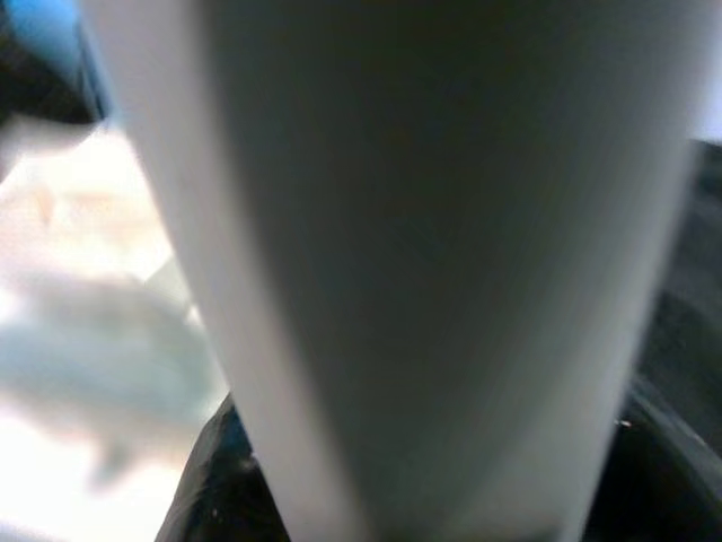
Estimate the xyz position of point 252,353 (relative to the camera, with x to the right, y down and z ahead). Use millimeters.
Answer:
(-13, 11, 56)

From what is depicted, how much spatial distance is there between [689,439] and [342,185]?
5.8 cm

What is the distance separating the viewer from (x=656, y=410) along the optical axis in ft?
0.208

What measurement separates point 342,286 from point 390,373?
0.47 inches

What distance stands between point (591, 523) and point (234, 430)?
0.172ft

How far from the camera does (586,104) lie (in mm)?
43

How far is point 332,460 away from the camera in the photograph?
0.058 m

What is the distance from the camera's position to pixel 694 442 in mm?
60

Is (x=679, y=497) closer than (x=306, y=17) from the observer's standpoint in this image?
No

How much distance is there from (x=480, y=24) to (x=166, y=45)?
0.092 ft

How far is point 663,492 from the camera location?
5.9 centimetres

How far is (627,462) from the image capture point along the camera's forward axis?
0.205ft

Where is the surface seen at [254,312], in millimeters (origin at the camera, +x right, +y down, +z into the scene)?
(-12, 5, 52)

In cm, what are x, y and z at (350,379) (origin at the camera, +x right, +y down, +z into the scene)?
(-0.1, 1.3, 5.2)

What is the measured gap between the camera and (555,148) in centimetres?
4.4

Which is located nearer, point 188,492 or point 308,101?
point 308,101

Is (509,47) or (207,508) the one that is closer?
(509,47)

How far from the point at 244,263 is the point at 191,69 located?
0.020 meters

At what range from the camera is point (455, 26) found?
0.037 meters

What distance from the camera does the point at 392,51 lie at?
3.8 centimetres
